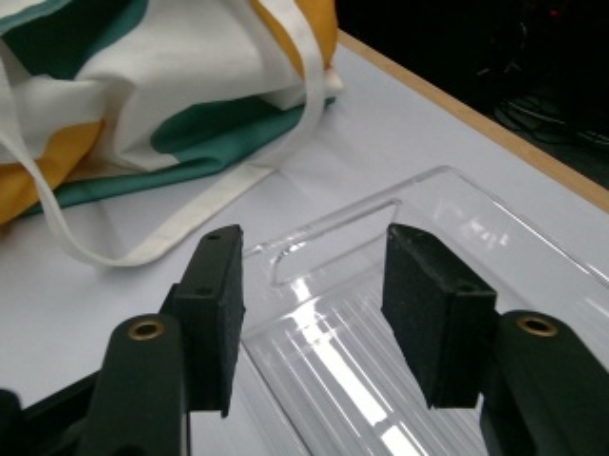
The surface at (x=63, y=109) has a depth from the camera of 24.2cm.
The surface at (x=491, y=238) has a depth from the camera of 31.8cm.
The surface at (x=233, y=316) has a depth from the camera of 8.2cm.
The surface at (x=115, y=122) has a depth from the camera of 27.2cm.
